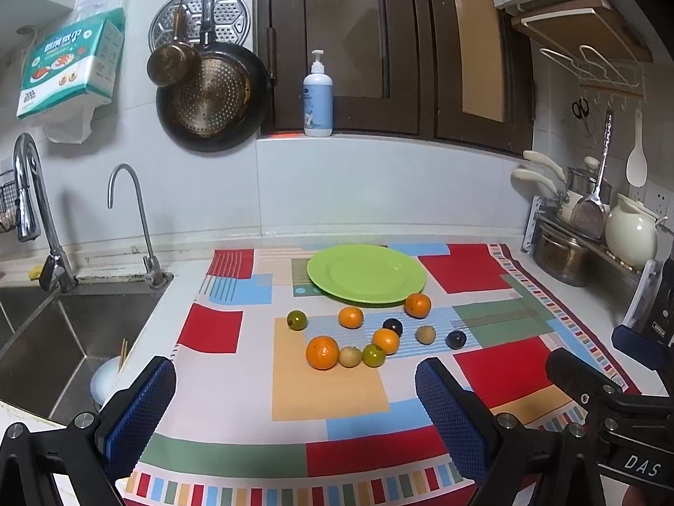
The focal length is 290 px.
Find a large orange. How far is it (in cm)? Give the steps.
Location: (321, 353)
Edges: (305, 353), (339, 353)
Span in pixels = 339 − 305 = 34 px
Physical span ≈ 3.9 cm
Depth = focal length × physical span ÷ span in pixels = 290 × 3.9 ÷ 34 = 33.3 cm
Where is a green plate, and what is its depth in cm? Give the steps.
Location: (355, 272)
Edges: (307, 267), (426, 280)
Span in pixels = √((426 − 307)² + (280 − 267)²) = 120 px
Physical span ≈ 21.9 cm
Depth = focal length × physical span ÷ span in pixels = 290 × 21.9 ÷ 120 = 52.9 cm
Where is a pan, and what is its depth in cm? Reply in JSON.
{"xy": [218, 107], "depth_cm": 45.0}
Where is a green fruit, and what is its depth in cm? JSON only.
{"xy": [297, 319], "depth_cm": 39.9}
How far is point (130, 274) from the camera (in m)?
0.581
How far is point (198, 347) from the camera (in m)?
0.372
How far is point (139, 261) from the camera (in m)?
0.613
